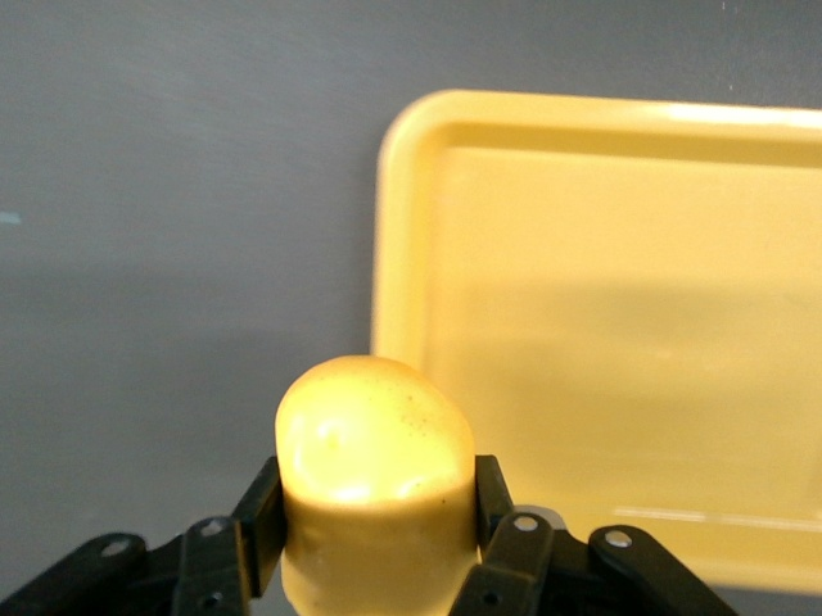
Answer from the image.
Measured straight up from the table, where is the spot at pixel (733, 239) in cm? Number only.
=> 0.0
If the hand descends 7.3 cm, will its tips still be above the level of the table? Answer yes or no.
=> yes
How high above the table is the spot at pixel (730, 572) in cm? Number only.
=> 2.3
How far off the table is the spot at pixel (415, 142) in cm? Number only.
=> 2.7
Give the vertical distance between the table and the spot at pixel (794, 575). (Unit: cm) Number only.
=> 1.7
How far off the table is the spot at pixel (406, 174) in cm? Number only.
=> 2.7
